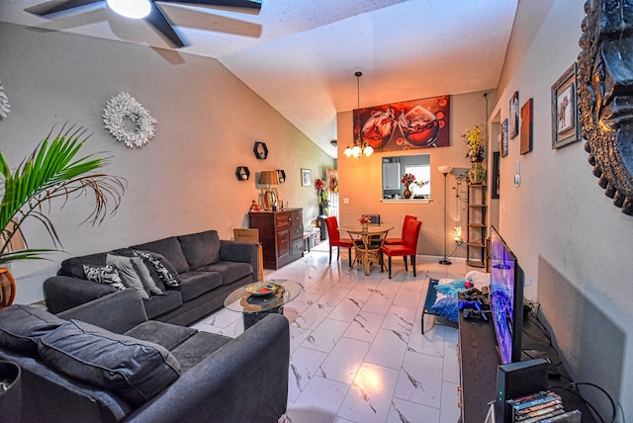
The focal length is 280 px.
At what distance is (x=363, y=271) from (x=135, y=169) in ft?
11.7

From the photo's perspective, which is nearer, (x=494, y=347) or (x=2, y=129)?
(x=494, y=347)

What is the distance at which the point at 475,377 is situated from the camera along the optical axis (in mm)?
1302

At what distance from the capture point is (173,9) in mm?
2721

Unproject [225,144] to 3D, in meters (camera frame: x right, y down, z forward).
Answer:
(-1.50, -1.10, 4.67)

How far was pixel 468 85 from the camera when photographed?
4.68m

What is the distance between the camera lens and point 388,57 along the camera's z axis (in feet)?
13.2

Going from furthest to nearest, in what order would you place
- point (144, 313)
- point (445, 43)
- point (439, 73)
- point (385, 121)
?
point (385, 121) > point (439, 73) > point (445, 43) > point (144, 313)

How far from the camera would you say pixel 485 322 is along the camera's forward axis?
1788 mm

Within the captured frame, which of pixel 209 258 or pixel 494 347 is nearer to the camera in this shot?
pixel 494 347

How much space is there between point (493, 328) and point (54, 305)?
3.45 metres

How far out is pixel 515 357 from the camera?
1.11m

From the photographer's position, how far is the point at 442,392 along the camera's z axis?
1.96 m

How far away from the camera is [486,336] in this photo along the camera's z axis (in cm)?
163

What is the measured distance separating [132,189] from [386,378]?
130 inches

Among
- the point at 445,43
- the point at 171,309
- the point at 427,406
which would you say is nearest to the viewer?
the point at 427,406

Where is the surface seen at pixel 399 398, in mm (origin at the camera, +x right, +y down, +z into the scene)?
(556, 1263, 1916)

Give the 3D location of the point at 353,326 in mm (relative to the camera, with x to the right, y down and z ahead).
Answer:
(381, 1184, 2922)

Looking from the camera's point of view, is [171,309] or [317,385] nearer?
[317,385]

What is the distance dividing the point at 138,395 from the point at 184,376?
172mm

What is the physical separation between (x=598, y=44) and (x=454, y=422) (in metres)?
1.95

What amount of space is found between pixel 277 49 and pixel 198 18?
1238mm

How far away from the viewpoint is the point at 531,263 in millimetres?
2086
